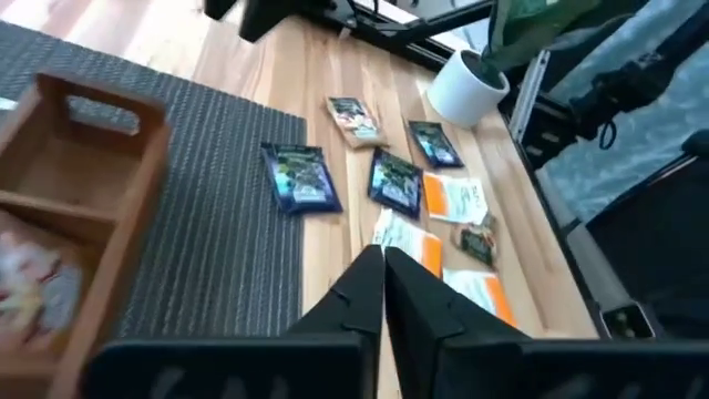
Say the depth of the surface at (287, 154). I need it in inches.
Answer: 13.4 inches.
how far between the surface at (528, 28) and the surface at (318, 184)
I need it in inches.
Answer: 12.4 inches.
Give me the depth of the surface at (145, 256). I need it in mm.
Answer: 239 millimeters.
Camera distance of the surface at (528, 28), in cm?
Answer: 42.1 centimeters.
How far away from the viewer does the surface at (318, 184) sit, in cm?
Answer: 34.3 centimeters.
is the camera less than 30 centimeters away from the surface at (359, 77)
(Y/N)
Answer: N.
